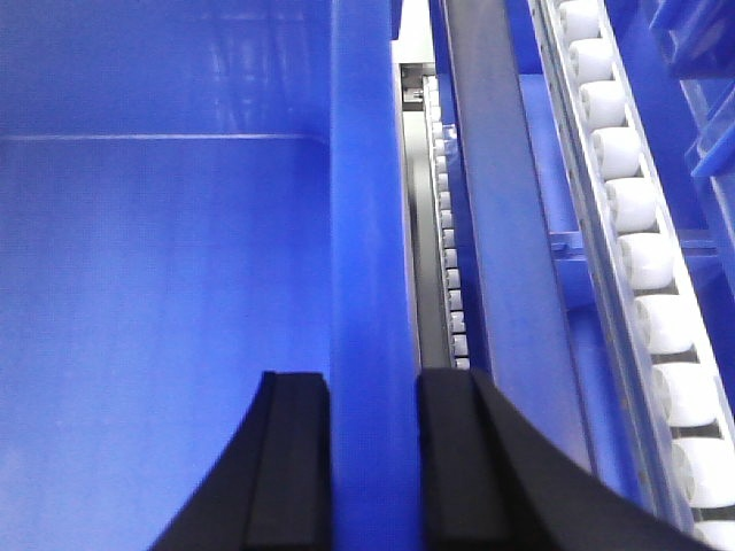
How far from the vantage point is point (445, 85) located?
0.330 meters

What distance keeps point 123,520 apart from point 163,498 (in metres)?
0.018

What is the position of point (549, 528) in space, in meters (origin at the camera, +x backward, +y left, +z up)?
(-0.067, -0.021, -0.032)

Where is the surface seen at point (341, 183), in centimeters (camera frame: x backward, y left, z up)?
(-15.9, 0.7, 2.1)

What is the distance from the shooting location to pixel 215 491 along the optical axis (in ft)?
0.257

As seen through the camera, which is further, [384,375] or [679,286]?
[679,286]

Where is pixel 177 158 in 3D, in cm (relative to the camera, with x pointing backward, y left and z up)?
(-30.8, 10.2, 5.3)

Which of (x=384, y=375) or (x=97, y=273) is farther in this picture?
(x=97, y=273)

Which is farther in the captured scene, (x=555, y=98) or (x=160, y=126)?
(x=555, y=98)

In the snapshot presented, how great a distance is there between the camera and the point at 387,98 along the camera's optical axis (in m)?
0.178

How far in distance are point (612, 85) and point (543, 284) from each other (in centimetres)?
17.6

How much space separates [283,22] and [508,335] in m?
0.167

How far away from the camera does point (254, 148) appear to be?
0.311 metres

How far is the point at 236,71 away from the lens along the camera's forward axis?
10.49 inches

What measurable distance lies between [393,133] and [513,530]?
0.119 metres

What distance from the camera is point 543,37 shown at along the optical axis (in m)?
0.389

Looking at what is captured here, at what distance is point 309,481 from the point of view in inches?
3.21

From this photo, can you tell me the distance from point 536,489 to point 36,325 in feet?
0.882

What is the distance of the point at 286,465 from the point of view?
8.5 cm

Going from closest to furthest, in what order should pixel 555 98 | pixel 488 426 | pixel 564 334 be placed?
pixel 488 426 → pixel 564 334 → pixel 555 98

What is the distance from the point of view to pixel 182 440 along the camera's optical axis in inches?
9.98

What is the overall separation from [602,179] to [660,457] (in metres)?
0.156

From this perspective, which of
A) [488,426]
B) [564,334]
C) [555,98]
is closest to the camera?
[488,426]
